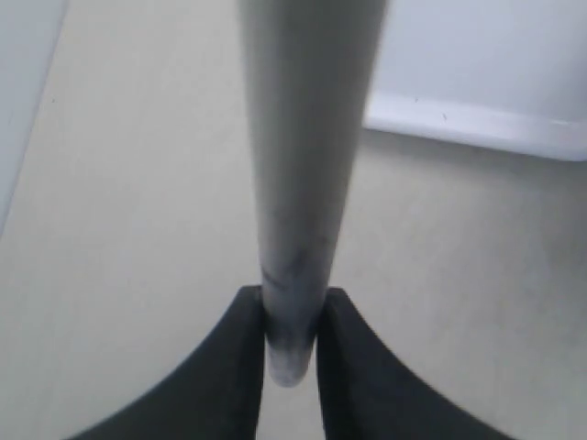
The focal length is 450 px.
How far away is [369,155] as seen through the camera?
25.4cm

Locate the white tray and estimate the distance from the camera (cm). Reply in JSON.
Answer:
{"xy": [477, 125], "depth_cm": 22.3}

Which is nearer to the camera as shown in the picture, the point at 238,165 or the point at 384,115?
the point at 384,115

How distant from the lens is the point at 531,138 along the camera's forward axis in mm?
213

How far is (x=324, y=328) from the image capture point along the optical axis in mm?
101

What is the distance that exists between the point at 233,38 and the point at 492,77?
15.1 cm

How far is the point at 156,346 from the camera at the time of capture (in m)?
0.328

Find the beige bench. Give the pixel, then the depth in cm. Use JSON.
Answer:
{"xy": [118, 229], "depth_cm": 33.1}

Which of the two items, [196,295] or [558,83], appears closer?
[558,83]

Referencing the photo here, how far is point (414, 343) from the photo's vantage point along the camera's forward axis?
10.05 inches

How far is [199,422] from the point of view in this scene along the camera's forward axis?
61 mm

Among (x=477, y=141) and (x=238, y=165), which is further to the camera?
(x=238, y=165)

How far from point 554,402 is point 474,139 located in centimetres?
13.9

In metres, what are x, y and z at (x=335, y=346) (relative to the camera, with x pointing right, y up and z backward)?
(0.009, -0.029, -0.089)

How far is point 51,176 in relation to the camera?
1.152ft

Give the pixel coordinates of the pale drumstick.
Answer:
(306, 156)

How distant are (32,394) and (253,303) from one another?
0.381 m

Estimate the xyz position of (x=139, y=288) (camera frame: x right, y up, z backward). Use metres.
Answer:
(-0.110, -0.064, -0.328)

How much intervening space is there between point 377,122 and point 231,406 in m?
0.197

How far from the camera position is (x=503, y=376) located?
0.239 meters
